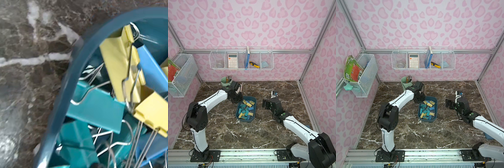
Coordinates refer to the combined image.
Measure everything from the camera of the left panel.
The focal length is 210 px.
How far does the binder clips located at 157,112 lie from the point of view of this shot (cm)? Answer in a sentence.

The camera sees the binder clips located at 157,112 at a depth of 17.1 cm.

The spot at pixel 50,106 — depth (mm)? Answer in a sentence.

In this image, the depth of the spot at pixel 50,106 is roughly 180 mm.

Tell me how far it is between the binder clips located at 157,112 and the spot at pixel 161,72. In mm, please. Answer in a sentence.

The vector from the binder clips located at 157,112 to the spot at pixel 161,72 has a length of 32 mm.

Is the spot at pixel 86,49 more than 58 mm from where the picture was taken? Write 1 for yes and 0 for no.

1

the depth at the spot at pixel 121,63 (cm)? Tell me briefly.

The spot at pixel 121,63 sits 14.9 cm from the camera.

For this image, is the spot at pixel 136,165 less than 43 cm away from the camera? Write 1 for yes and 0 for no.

1

